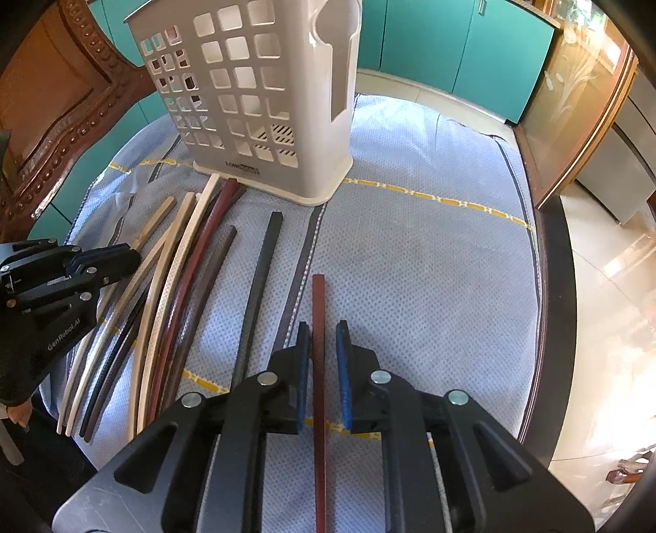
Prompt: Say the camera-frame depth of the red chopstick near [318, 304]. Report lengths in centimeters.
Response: Looks like 13.6 cm.

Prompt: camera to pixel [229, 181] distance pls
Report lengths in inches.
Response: About 6.6 in.

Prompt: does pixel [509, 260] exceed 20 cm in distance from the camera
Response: No.

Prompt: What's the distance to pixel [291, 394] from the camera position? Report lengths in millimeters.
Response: 76 mm or so.

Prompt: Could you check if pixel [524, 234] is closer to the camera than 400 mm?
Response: Yes.

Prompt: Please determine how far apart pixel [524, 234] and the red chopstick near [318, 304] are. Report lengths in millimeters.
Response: Estimated: 172 mm.

